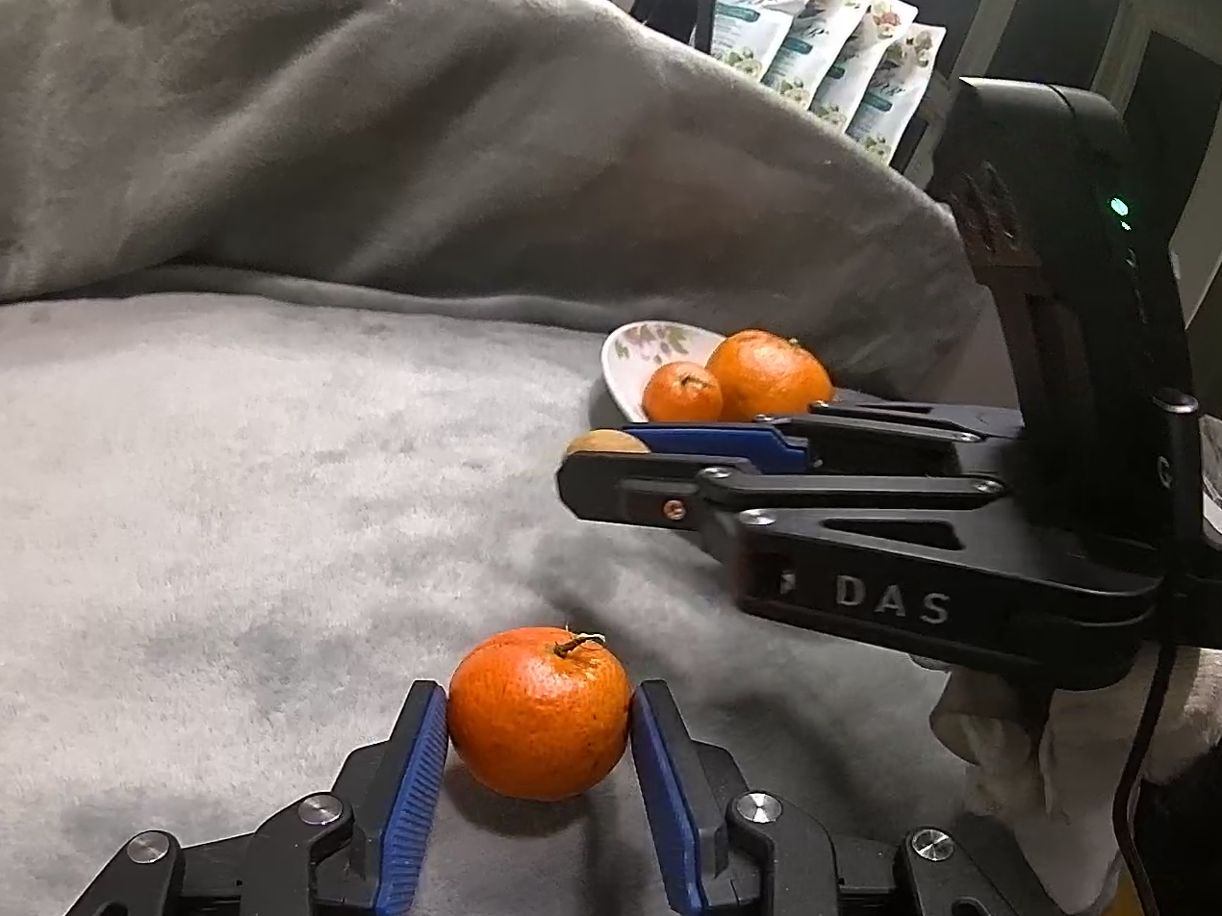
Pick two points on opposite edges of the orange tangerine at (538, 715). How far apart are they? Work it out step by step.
True span: about 3.7 cm
Opposite edges: (535, 800), (543, 626)
Span in the image = sqrt((543 - 535)^2 + (800 - 626)^2) = 174 px
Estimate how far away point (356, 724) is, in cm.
14.2
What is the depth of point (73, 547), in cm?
14.3
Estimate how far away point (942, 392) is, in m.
0.52
